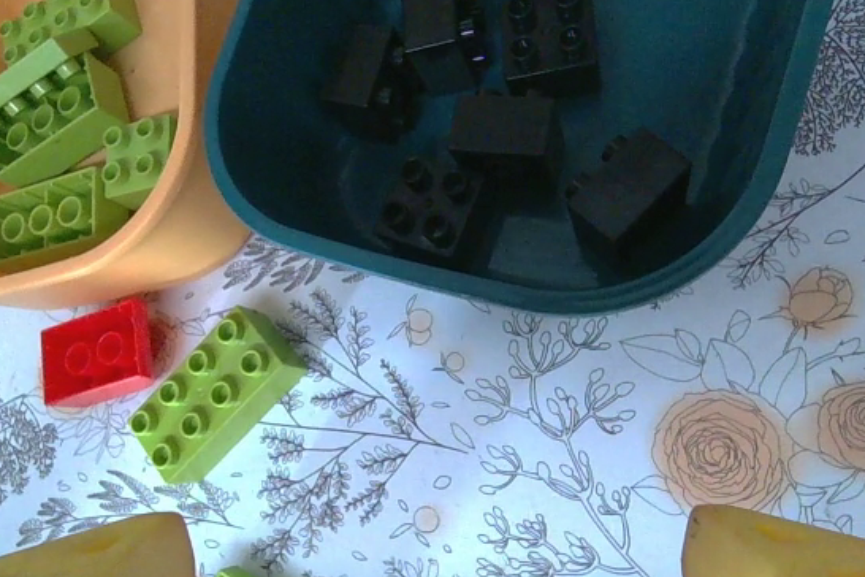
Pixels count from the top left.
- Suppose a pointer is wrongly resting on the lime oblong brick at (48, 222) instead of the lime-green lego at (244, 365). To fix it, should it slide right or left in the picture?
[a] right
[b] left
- [a] right
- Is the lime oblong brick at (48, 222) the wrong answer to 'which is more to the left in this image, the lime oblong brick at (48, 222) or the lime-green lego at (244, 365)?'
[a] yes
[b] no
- [b] no
